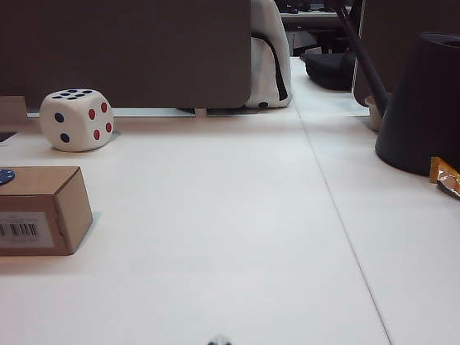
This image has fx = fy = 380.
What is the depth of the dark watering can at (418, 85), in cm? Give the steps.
True size ≈ 18.3 cm
Edges: (395, 166), (434, 32)
Size in pixels = sqrt((434 - 395)^2 + (166 - 32)^2) = 140 px
Distance from the camera = focal length * true size / size in pixels = 380 * 18.3 / 140 = 49.7 cm
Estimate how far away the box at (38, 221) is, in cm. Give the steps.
True size ≈ 8.8 cm
Edges: (38, 167), (38, 255)
Size in pixels = 255 - 167 = 88 px
Distance from the camera = focal length * true size / size in pixels = 380 * 8.8 / 88 = 38.0 cm
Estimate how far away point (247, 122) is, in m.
0.721
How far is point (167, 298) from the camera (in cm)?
31.7
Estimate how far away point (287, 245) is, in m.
0.381
